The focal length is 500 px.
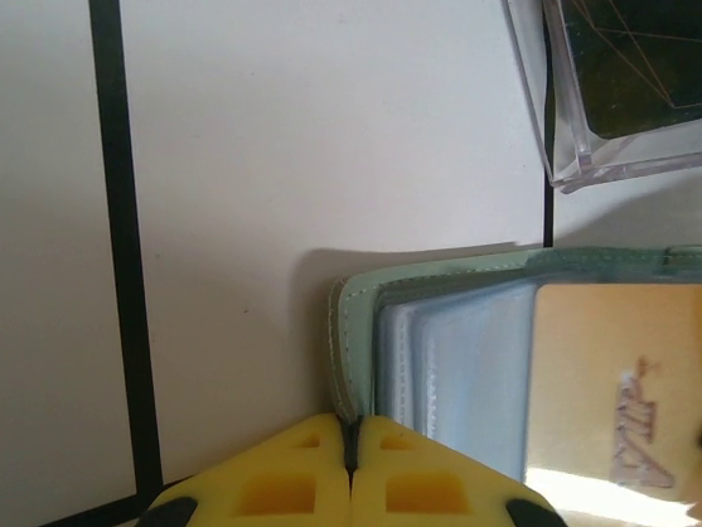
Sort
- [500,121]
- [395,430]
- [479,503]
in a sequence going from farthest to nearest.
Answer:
[500,121]
[395,430]
[479,503]

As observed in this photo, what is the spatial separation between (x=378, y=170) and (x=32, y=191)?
5.7 centimetres

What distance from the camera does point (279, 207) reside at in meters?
0.085

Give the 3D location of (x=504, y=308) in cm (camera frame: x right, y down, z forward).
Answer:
(3.4, 1.0, 11.0)

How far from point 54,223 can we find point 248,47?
0.130ft

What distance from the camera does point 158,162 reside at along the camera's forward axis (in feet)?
0.241

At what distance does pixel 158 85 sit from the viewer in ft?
0.237

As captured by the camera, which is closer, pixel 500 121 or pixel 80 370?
pixel 80 370

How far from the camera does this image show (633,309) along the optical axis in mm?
117

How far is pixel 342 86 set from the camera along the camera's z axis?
89mm

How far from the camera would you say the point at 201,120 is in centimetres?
7.6

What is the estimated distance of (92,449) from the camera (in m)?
0.072

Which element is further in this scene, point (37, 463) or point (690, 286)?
point (690, 286)

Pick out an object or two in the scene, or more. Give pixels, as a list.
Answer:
- clear hard plastic box (637, 69)

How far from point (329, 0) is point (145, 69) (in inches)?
1.38

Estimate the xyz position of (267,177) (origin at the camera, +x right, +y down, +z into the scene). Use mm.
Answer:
(-14, -14, 83)

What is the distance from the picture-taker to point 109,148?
69 mm

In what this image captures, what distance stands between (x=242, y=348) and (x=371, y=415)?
0.027 m
